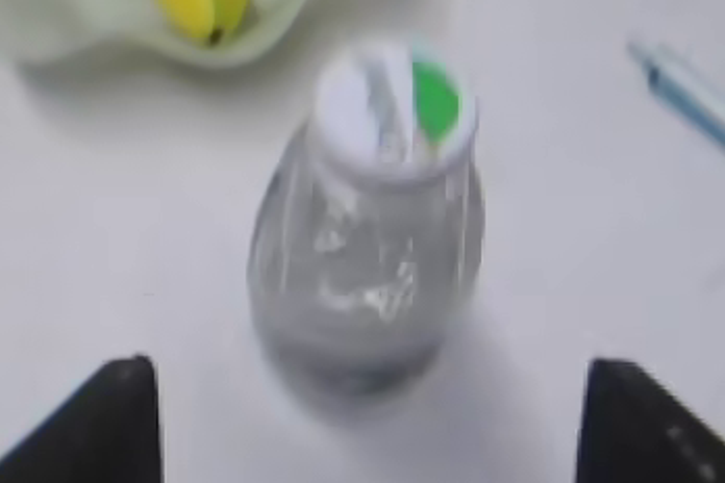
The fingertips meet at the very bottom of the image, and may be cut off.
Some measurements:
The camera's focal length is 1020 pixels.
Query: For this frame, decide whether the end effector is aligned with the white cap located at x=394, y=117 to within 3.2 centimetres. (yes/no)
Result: yes
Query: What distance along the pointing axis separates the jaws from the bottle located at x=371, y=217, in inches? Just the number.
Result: 3.3
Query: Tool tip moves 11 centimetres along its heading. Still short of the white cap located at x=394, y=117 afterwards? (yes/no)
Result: no
